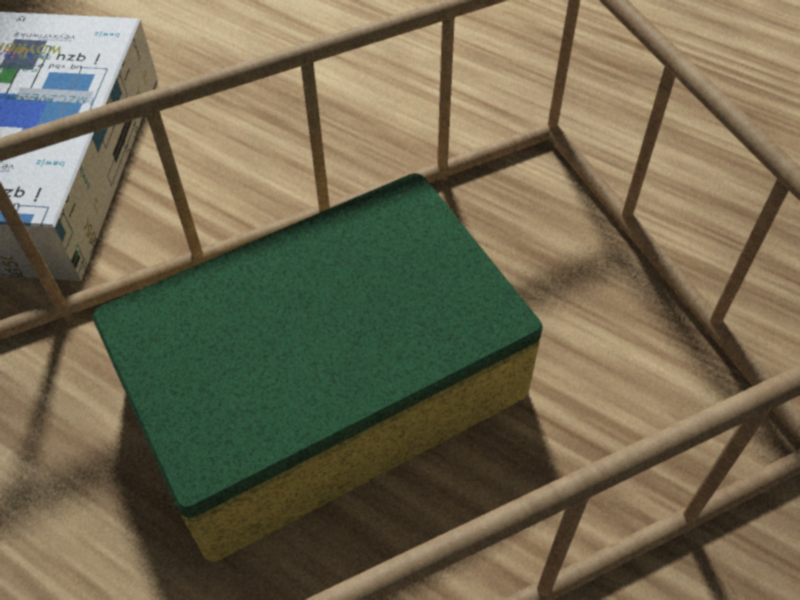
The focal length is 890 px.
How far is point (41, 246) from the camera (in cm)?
29.5
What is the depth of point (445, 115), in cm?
30.9
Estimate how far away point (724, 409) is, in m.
0.190
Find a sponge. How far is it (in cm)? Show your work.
Position in the image: (317, 359)
Endpoints: (147, 439), (489, 258)
Size in the image = √((489 − 147)² + (439 − 258)²) = 387 px
Actual size ≈ 10.9 cm
Depth = focal length × actual size ÷ size in the image = 890 × 10.9 ÷ 387 = 25.1 cm
